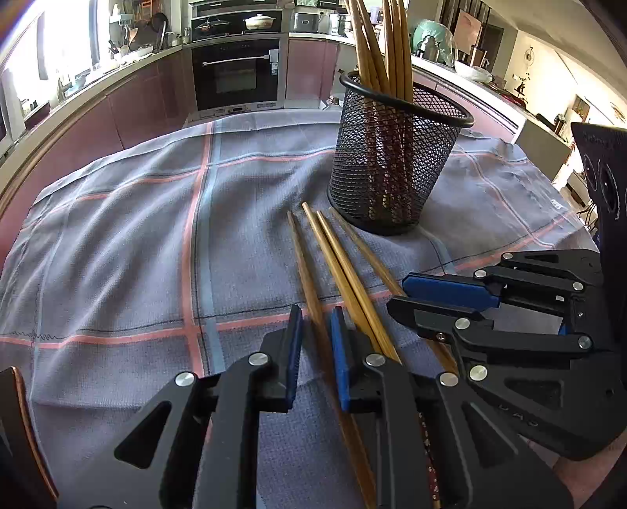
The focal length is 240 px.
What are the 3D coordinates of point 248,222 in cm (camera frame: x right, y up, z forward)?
(-4.6, 2.1, 16.0)

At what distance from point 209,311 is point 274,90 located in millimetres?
2313

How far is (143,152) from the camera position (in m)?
0.20

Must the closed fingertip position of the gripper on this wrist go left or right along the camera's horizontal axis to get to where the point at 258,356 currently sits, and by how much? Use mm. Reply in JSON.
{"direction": "left", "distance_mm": 20}

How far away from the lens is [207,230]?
15.1cm

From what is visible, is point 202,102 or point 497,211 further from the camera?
point 202,102

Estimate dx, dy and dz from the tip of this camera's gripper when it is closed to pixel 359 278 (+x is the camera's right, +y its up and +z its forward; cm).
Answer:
(2.7, 1.9, 1.5)

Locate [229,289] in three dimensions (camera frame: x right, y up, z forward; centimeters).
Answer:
(-4.9, -2.1, 13.0)

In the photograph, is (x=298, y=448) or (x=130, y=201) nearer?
(x=298, y=448)

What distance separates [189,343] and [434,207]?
8.42 inches

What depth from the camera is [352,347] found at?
0.293ft

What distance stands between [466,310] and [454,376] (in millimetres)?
44

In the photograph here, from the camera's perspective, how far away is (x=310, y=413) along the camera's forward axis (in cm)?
9.7

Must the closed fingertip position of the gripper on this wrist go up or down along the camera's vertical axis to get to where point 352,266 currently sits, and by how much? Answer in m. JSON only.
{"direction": "up", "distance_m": 0.026}

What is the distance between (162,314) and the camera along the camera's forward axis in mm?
114

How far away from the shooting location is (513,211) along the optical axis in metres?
0.22

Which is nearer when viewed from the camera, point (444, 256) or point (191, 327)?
point (191, 327)

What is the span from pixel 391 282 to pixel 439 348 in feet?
0.17

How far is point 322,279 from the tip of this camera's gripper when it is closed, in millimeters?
23

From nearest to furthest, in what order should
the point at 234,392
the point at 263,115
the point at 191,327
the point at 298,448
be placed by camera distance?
the point at 234,392, the point at 298,448, the point at 191,327, the point at 263,115

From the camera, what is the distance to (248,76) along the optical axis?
5.380 ft

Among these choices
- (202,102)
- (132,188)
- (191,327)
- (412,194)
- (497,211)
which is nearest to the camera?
(191,327)

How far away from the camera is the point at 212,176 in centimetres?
18.4

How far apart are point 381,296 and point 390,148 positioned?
3.41 inches

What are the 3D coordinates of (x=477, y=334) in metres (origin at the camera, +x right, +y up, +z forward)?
(0.068, -0.034, 0.080)

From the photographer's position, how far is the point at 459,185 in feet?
0.73

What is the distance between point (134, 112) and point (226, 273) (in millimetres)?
1143
